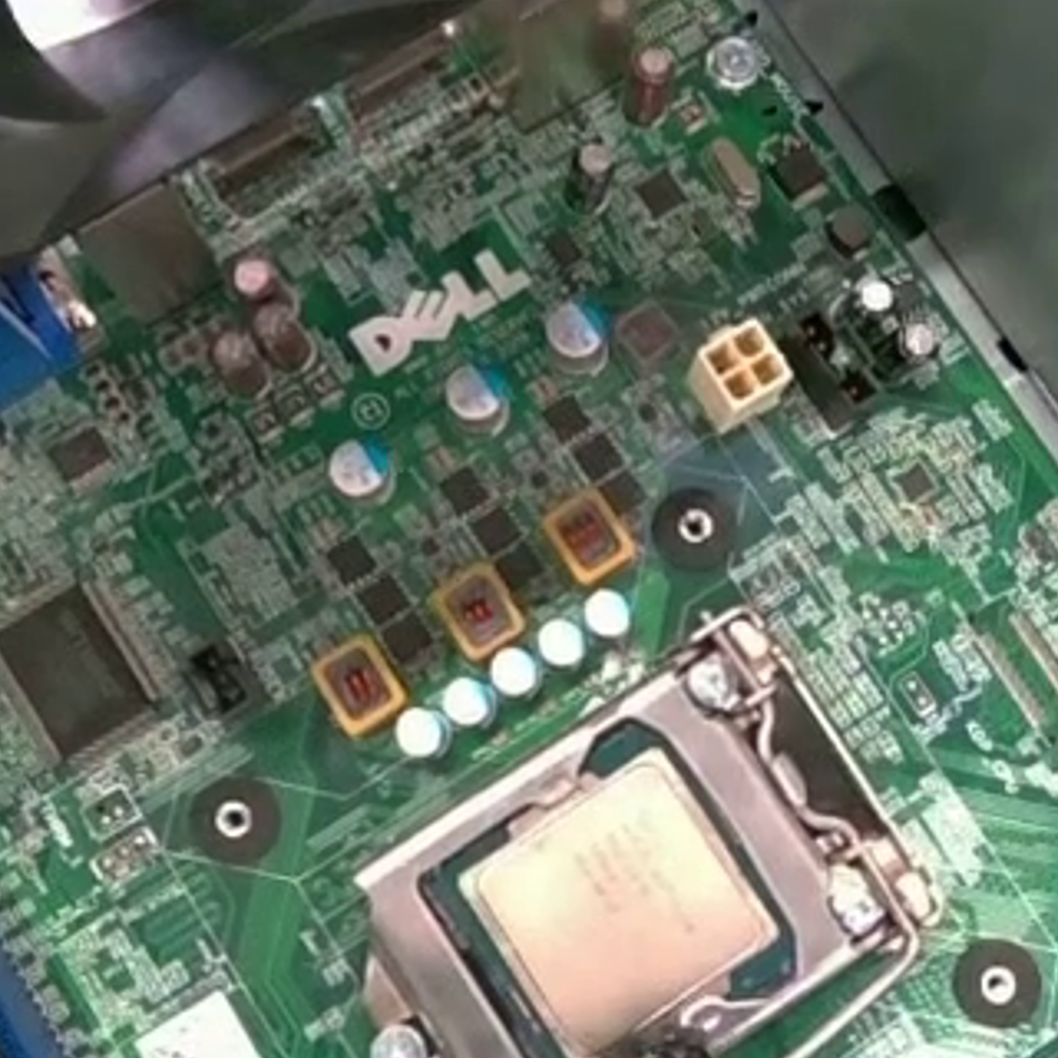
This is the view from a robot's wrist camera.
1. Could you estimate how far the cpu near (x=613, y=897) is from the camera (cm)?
17.3
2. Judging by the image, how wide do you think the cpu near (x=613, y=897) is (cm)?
3.2
